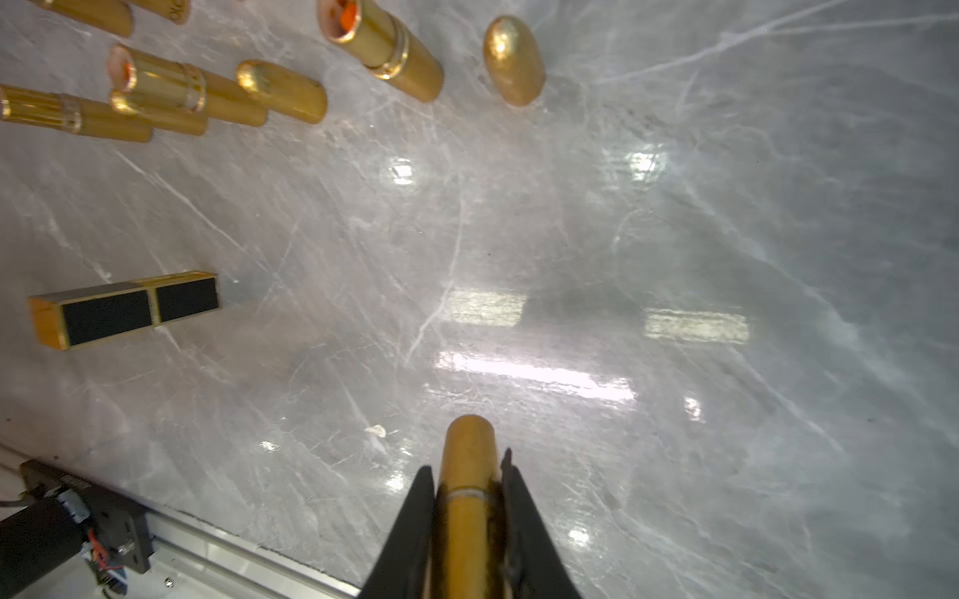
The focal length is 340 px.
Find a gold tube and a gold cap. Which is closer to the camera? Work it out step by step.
Gold tube: at (277, 88), depth ≈ 14.9 cm
Gold cap: at (511, 51), depth ≈ 10.7 cm
Compare the depths: 10.7 < 14.9
Answer: gold cap
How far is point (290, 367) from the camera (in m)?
0.22
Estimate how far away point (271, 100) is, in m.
0.15
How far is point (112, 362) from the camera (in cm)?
28.5
